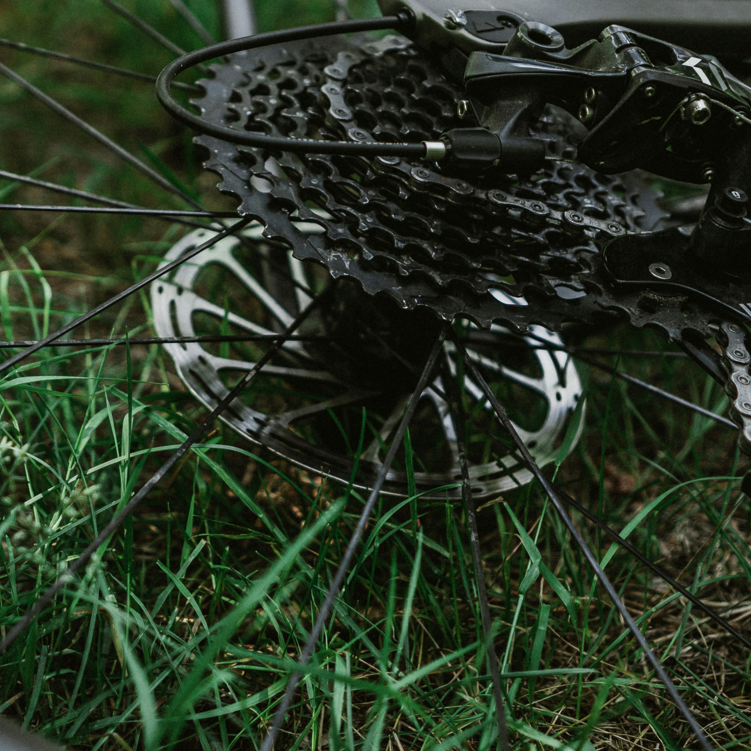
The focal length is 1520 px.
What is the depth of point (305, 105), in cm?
52.1
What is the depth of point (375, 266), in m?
0.471
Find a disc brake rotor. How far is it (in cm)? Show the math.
Location: (355, 374)
Endpoints: (151, 299), (562, 447)
Apparent size = √((562 - 151)² + (447 - 299)²) = 437 px
Real size ≈ 16.4 cm
Distance = focal length · real size / apparent size = 1520 · 16.4 / 437 = 57.0 cm
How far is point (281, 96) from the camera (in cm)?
52.0
